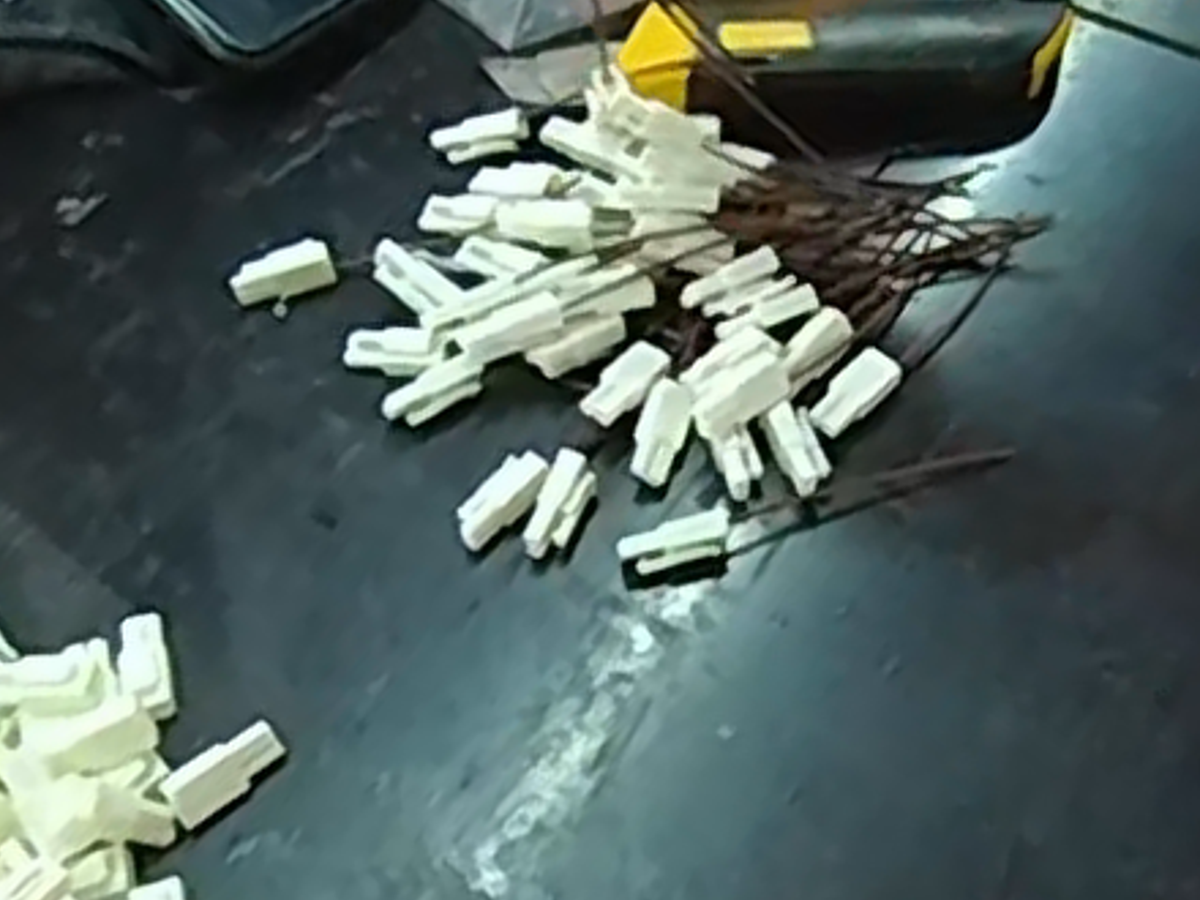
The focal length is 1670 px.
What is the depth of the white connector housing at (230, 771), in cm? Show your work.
Edges: (169, 813), (281, 741)
True size ≈ 2.8 cm
Size in pixels = √((281 - 169)² + (813 - 741)²) = 133 px
Depth = focal length · true size / size in pixels = 1670 · 2.8 / 133 = 35.2 cm
